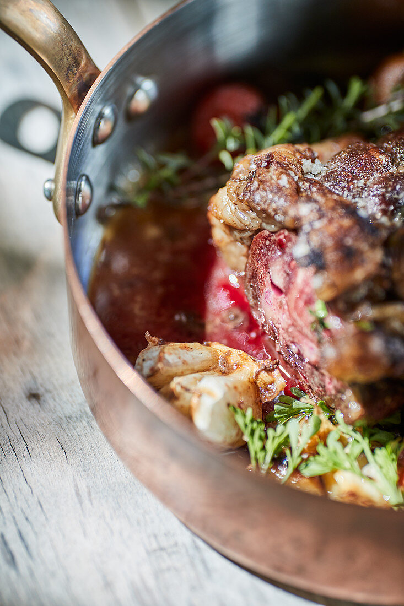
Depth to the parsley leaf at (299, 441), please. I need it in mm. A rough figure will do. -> 247
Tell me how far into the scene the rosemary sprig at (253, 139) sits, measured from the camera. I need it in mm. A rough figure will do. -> 329
